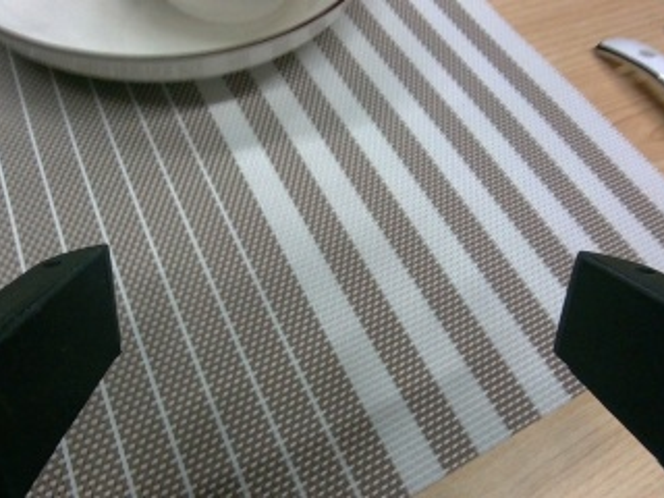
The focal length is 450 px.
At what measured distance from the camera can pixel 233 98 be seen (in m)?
0.175

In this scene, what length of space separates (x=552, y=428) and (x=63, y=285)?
0.131 m

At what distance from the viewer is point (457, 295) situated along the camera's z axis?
0.148 metres

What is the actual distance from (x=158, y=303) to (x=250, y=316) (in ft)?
0.091

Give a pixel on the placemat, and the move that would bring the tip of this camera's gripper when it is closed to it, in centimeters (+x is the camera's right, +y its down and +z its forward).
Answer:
[289, 270], offset (-1.4, -0.1, 3.0)

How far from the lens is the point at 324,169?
16.5 cm

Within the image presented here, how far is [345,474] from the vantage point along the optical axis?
0.388 feet

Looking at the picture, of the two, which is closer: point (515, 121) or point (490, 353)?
point (490, 353)

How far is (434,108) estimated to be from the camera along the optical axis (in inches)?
7.39

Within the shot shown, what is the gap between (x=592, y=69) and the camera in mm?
214

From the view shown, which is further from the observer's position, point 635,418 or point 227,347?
point 227,347

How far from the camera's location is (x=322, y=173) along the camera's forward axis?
164 mm

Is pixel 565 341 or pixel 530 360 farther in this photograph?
pixel 530 360

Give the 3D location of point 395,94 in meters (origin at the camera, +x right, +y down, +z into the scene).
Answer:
(0.026, -0.064, 0.189)

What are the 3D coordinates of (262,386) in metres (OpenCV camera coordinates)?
(-0.020, 0.039, 0.125)

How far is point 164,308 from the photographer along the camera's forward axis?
13.2 cm

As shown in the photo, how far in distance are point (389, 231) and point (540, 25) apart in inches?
5.80

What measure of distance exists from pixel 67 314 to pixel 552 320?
0.138m
